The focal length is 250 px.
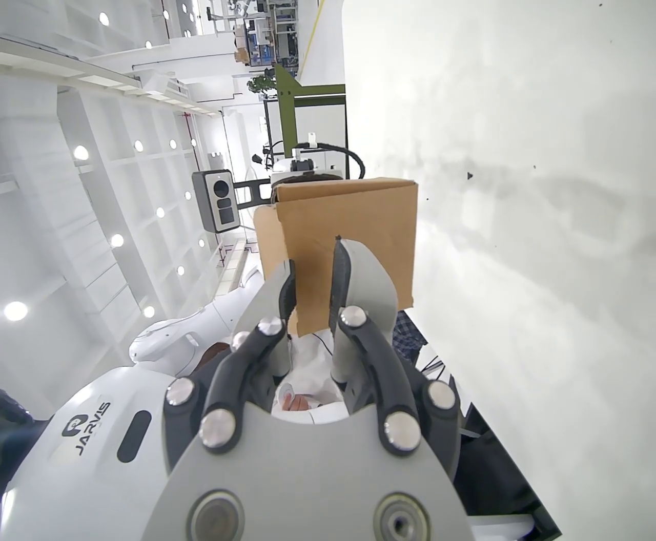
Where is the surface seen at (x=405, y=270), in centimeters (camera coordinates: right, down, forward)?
(5.4, 0.9, 16.4)

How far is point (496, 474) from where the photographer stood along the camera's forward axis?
0.511m

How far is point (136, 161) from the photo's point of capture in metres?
4.118

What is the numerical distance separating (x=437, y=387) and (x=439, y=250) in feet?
0.924

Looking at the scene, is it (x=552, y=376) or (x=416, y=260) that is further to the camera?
(x=416, y=260)

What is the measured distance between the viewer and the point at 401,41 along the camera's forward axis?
0.315 metres

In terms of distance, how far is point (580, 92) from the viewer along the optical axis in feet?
0.434

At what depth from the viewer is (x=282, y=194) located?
0.442ft

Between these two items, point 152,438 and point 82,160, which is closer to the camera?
point 152,438

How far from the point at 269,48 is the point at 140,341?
4.726 metres

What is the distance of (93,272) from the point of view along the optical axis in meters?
3.381

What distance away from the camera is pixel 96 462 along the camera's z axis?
0.254 metres

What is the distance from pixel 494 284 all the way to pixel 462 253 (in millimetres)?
54

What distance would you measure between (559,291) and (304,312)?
186 millimetres

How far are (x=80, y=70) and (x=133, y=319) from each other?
11.869 ft

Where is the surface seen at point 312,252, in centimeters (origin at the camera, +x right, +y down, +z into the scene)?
(-0.7, -0.3, 14.3)

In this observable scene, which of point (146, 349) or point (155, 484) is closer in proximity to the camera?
point (155, 484)

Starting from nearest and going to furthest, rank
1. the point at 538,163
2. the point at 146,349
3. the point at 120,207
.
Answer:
the point at 538,163 < the point at 146,349 < the point at 120,207

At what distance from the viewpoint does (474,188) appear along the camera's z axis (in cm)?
24.3

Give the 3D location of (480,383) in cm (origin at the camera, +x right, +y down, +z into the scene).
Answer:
(18.2, 14.8, 27.5)

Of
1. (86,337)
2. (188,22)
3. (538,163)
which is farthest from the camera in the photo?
(188,22)

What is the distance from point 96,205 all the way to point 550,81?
522.6 cm

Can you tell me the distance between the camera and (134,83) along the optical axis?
3.549 m
